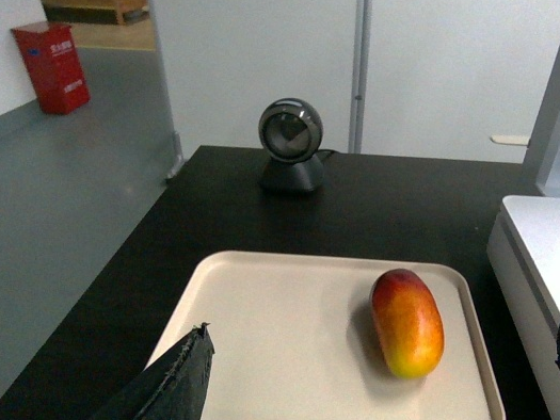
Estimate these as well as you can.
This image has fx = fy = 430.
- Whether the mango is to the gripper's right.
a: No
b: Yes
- b
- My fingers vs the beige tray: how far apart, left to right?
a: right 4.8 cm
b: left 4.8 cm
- b
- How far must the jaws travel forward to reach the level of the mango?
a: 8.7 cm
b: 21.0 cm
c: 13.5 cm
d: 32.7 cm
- b
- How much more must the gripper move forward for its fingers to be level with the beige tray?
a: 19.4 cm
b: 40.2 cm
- a
